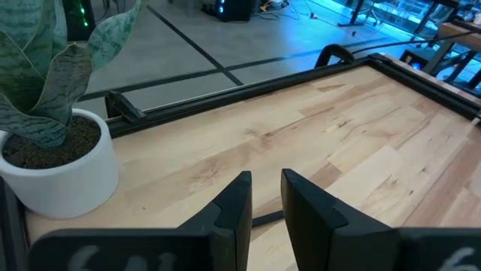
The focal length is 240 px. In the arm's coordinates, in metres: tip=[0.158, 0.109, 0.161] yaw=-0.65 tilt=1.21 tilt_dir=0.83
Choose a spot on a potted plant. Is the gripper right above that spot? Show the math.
Potted plant: pixel (58, 168)
Going straight down, the gripper lands: below the picture
Offset right in the picture: about -0.151 m
Offset up in the picture: about 0.072 m
Picture right, in the arm's axes = (cos(yaw), sin(yaw)) = (cos(-0.65), sin(-0.65)) = (0.796, -0.605)
Picture up, in the arm's axes = (-sin(yaw), cos(yaw)) = (0.605, 0.796)
Move = offset right * picture right + offset up * picture up = -0.151 * (0.796, -0.605) + 0.072 * (0.605, 0.796) = (-0.077, 0.149) m
Goal = tip + move = (0.158, 0.109) + (-0.077, 0.149) = (0.081, 0.258) m
Length of the move = sqrt((-0.077)^2 + 0.149^2) = 0.168 m
Lined up (within 0.02 m)? 0.168 >= 0.02, so no
